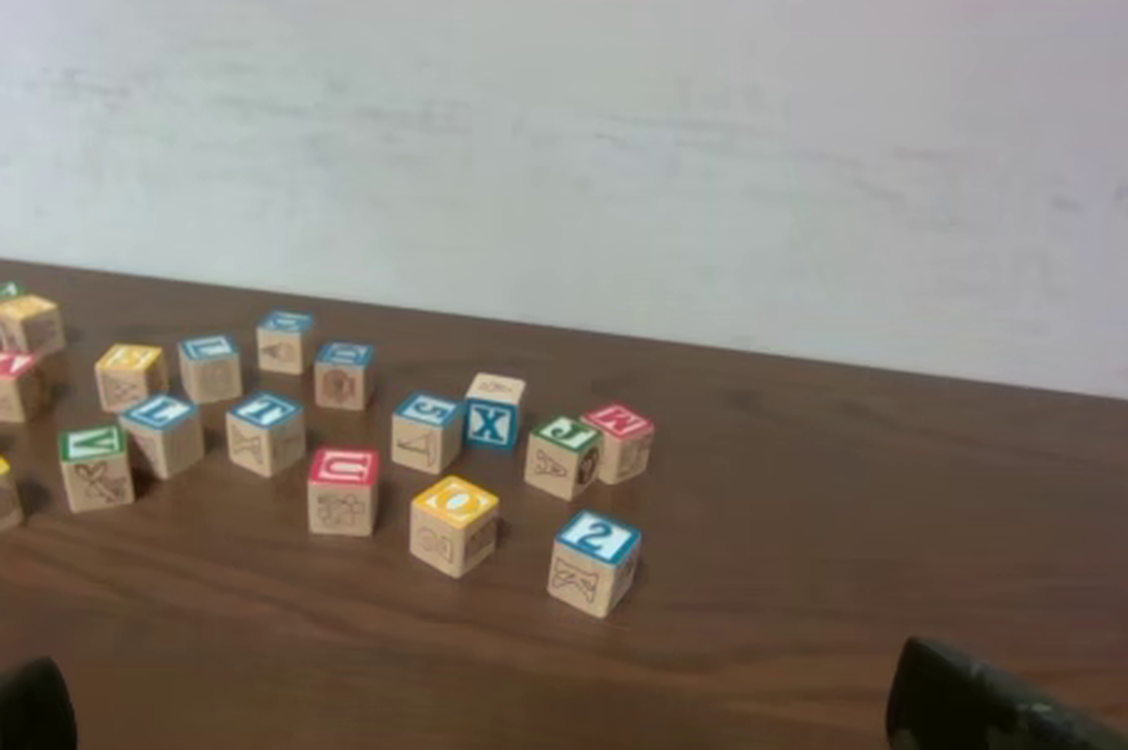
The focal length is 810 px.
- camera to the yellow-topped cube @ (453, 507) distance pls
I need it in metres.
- The depth is 0.363 m.
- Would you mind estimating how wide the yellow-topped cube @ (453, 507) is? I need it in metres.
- 0.043 m or so.
